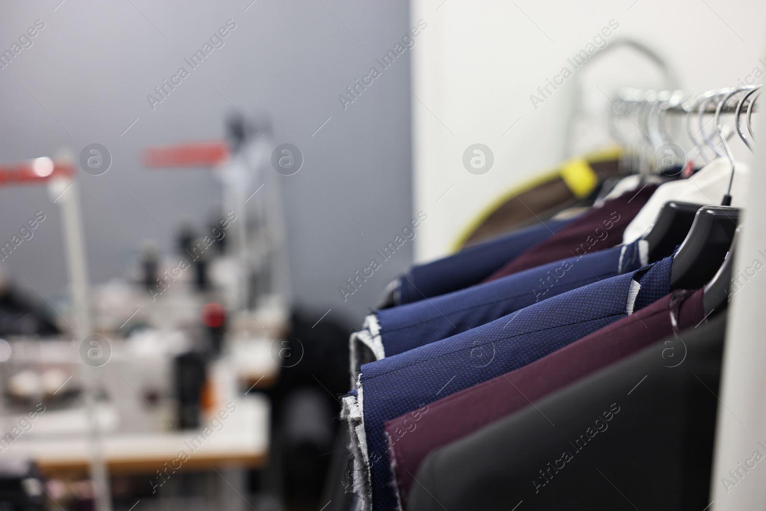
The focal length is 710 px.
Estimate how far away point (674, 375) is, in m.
0.27
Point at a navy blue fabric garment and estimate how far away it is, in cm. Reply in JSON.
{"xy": [498, 298], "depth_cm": 39.3}
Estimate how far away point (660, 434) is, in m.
0.28
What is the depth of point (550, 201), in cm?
63.5
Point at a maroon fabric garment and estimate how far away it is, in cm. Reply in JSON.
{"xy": [584, 233], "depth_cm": 46.7}
